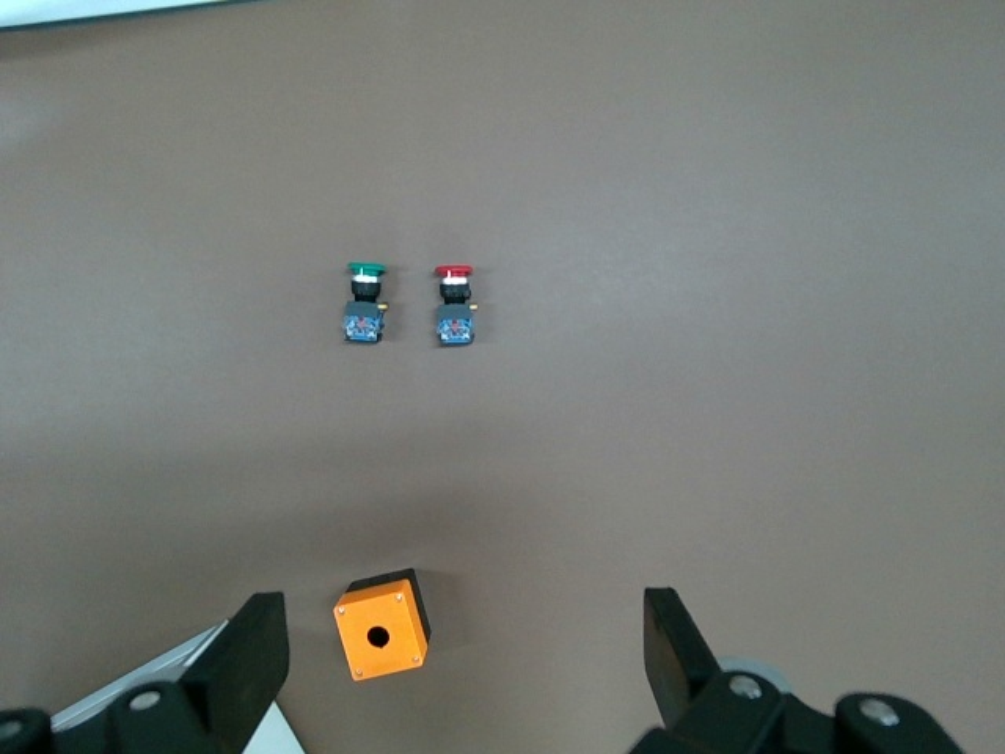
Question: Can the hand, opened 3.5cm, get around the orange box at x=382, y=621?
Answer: nope

